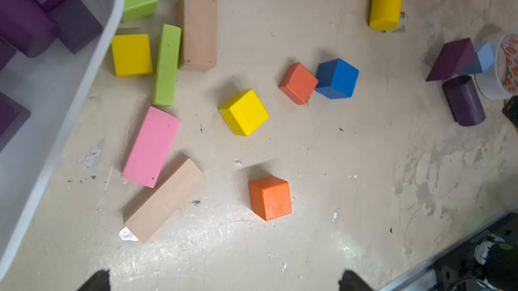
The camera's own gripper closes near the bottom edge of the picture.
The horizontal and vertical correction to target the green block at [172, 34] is 4.2 centimeters left and 5.2 centimeters up.
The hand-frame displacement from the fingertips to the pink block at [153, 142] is 6.0 centimeters left, 2.6 centimeters down and 13.8 centimeters forward.
